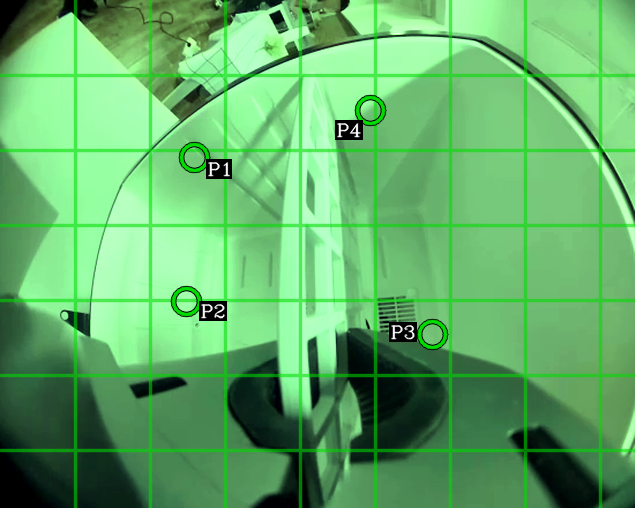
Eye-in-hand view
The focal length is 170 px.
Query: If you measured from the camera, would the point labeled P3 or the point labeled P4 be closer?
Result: point labeled P4
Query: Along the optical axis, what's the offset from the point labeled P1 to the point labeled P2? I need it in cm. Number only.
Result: 12.2
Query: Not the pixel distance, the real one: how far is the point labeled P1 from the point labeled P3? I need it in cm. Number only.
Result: 34.8
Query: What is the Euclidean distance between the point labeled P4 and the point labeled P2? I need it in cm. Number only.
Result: 38.7
